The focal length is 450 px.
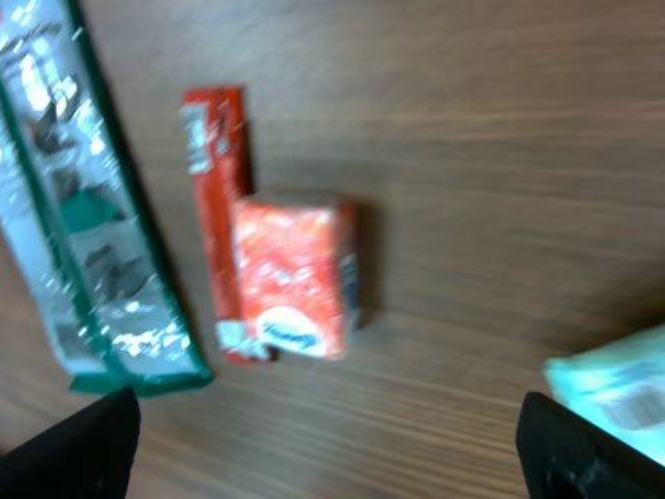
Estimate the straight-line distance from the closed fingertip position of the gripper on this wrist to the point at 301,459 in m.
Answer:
0.211

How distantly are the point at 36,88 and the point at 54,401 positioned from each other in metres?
0.284

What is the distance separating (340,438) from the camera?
261mm

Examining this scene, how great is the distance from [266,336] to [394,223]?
0.273 feet

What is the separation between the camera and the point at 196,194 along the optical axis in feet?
0.803

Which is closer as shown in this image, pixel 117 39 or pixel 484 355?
pixel 484 355

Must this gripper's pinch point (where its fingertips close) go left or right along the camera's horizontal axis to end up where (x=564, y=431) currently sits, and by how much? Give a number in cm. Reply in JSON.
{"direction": "right", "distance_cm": 4.1}

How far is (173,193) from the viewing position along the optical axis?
0.251m

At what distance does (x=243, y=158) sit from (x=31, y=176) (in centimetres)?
15.4

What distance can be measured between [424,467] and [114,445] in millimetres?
199

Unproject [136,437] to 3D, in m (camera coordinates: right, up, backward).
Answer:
(-0.042, -0.040, -0.095)

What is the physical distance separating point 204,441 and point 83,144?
214 mm

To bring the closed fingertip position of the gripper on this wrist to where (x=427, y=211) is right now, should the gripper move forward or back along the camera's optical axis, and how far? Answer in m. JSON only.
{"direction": "forward", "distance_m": 0.098}

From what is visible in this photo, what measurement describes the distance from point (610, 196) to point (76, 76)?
0.859ft

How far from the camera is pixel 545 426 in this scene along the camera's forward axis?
0.084 metres

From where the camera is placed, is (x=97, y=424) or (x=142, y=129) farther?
(x=142, y=129)

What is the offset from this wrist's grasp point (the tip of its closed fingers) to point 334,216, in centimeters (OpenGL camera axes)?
(0.2, 4.8, -9.2)

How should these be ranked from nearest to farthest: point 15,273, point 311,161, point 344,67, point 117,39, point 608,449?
point 608,449, point 344,67, point 311,161, point 117,39, point 15,273

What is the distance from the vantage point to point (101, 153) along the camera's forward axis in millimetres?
251

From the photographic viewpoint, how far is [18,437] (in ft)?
1.506

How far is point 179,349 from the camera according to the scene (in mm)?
287

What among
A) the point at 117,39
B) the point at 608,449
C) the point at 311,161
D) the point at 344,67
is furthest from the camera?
the point at 117,39

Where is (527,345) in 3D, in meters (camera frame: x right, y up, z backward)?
(0.084, -0.041, -0.194)

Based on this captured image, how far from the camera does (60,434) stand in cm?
7.1

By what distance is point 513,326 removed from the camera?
0.634 feet

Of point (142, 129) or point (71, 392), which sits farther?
point (71, 392)

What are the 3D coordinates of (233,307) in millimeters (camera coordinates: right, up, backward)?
(-54, -31, -244)
